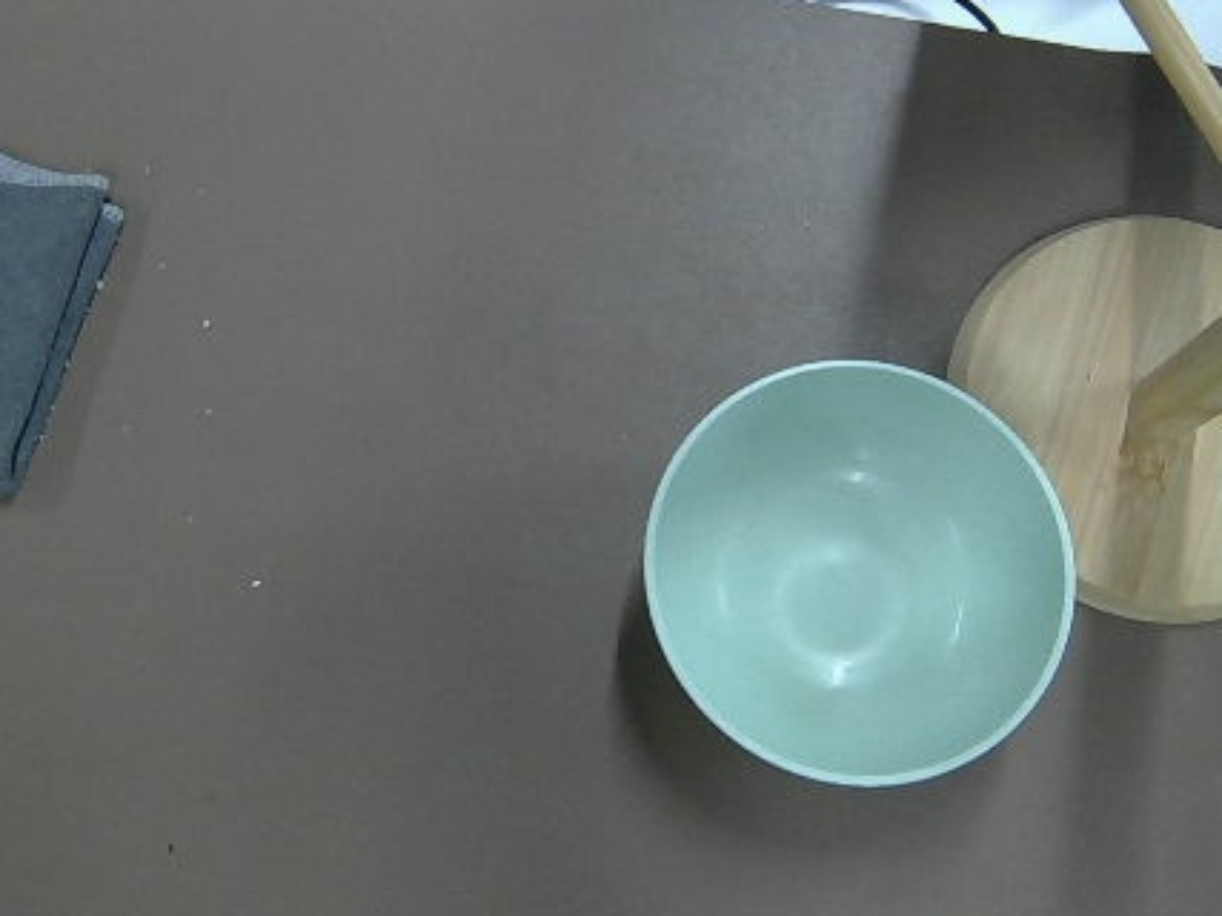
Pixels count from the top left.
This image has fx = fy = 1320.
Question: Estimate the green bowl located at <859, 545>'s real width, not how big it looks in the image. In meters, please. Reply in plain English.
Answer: The green bowl located at <859, 545> is approximately 0.134 m in width.

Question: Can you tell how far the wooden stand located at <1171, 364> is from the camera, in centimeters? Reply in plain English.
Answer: The camera sees the wooden stand located at <1171, 364> at a depth of 43.6 cm.

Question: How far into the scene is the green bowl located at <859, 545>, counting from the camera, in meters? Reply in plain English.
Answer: From where the picture was taken, the green bowl located at <859, 545> is about 0.462 m away.

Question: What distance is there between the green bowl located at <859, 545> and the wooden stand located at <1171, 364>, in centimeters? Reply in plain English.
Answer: Measured in 3D, the distance from the green bowl located at <859, 545> to the wooden stand located at <1171, 364> is 11.9 cm.

